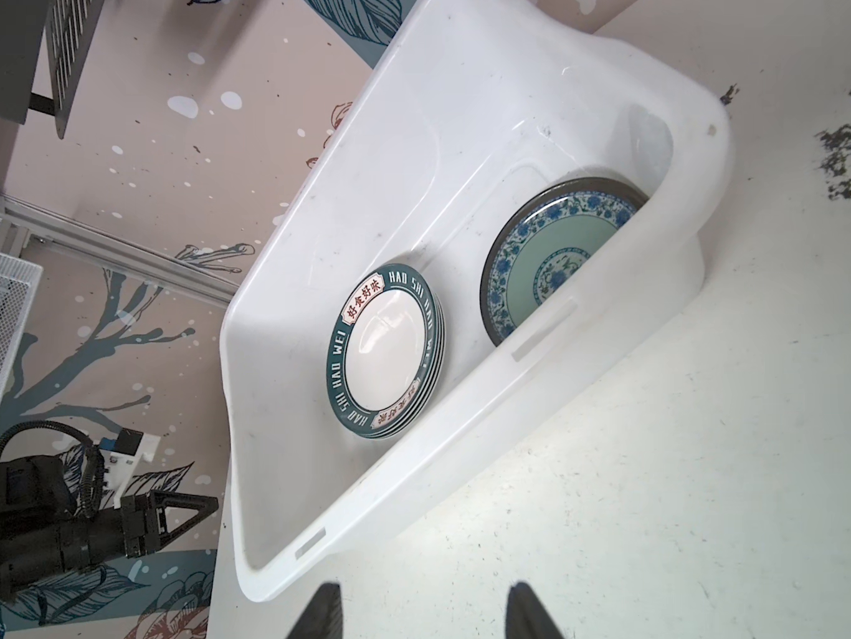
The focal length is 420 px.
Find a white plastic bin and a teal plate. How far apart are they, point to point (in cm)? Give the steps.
White plastic bin: at (501, 105), depth: about 41.0 cm
Teal plate: at (564, 224), depth: about 35.8 cm
Offset across the image: about 13.2 cm
Depth offset = 41.0 - 35.8 = 5.2 cm
Total distance = sqrt(offset across the image^2 + depth offset^2) = sqrt(13.2^2 + 5.2^2) = 14.2 cm
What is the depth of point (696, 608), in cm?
25.4
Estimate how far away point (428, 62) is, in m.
0.371
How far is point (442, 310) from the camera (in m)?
0.432
